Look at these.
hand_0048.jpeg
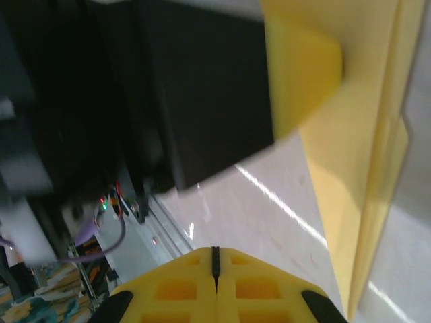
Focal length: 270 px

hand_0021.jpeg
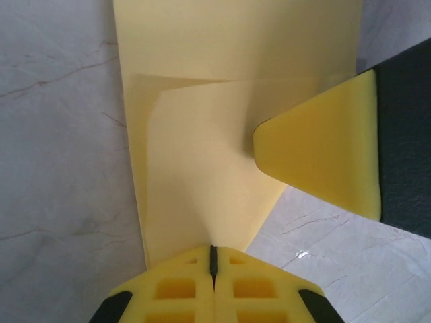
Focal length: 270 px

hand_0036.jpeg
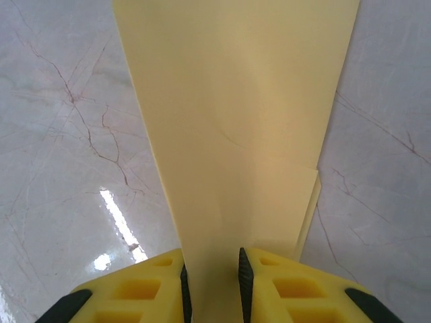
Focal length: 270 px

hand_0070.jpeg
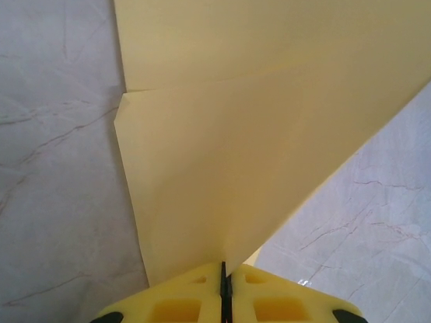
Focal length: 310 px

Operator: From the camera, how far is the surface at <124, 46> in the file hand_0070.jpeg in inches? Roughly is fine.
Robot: 3 in.
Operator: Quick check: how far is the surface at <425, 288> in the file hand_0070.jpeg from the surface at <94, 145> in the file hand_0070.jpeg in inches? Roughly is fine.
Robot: 11 in.
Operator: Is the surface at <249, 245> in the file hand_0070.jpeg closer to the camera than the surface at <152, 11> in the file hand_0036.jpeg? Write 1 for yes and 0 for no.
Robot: 1
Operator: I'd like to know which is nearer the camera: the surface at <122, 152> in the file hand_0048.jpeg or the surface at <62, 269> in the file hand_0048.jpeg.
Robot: The surface at <122, 152> in the file hand_0048.jpeg.
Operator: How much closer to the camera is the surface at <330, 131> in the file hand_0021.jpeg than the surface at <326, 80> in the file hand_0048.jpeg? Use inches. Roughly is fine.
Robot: 1 in.
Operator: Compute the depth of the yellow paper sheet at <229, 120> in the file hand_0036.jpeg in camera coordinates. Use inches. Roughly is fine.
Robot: 4 in.
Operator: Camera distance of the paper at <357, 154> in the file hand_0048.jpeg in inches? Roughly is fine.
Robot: 4 in.
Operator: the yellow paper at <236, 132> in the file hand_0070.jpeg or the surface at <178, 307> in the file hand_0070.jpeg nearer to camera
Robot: The surface at <178, 307> in the file hand_0070.jpeg.
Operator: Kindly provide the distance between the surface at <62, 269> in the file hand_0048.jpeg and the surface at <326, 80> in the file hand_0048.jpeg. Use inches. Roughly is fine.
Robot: 152 in.
